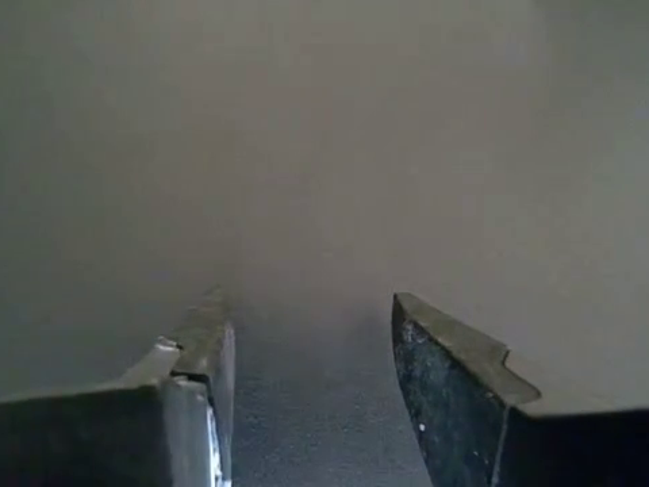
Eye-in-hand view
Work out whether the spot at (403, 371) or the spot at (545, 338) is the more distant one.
The spot at (545, 338) is more distant.
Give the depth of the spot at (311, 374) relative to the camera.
About 0.122 m from the camera.
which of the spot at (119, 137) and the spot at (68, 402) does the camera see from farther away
The spot at (119, 137), I'd say.
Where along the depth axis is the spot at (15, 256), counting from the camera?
Somewhere near 0.122 m.
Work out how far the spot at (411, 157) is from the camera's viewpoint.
It's roughly 0.143 m from the lens.
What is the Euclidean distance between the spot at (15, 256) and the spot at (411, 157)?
Around 0.124 m, point to point.
